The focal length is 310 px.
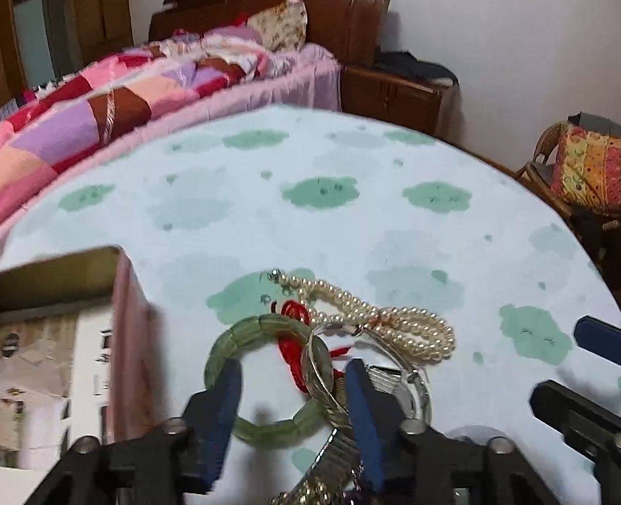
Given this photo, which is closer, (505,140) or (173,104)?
(173,104)

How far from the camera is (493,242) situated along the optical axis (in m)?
0.228

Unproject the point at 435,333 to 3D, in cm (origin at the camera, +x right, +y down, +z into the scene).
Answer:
(7.3, 4.5, 16.6)

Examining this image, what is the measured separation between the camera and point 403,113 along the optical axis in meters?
1.361

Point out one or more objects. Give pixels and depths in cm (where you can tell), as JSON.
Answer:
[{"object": "green jade bracelet", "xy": [238, 343]}, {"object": "red cord", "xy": [295, 347]}, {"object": "pearl necklace", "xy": [389, 317]}, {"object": "open pink tin box", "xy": [36, 343], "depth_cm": 13.5}, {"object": "cloud-print tablecloth", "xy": [338, 222], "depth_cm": 23.4}, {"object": "metal watch band", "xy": [338, 453]}]

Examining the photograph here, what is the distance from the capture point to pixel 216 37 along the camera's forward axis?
3.886 ft

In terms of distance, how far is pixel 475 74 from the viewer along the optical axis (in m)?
1.326

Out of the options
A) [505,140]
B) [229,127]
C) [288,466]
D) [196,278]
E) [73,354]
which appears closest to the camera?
[288,466]

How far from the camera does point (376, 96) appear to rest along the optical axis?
1.387 metres

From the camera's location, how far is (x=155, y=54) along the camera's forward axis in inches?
43.13

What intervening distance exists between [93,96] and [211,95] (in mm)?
411

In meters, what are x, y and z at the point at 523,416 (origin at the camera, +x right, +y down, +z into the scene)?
(0.124, 0.087, 0.126)

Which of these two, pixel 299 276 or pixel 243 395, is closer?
pixel 243 395

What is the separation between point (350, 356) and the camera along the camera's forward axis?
157 millimetres

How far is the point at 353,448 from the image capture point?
0.106 meters

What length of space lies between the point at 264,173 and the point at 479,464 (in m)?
0.268

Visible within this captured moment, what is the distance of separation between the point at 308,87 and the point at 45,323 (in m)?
1.369

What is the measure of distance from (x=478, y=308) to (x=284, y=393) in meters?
0.135
